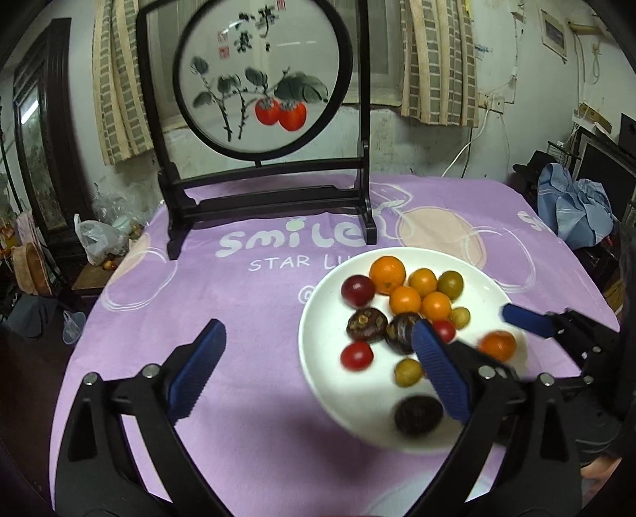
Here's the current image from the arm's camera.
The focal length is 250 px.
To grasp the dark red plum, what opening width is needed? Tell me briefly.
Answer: Just about 36 mm.
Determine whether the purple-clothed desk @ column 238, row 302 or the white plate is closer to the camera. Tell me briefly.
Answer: The white plate, by the look of it.
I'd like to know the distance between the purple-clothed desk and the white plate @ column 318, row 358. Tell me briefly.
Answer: Approximately 129 mm.
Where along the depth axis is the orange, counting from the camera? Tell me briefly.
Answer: 265 mm or so.
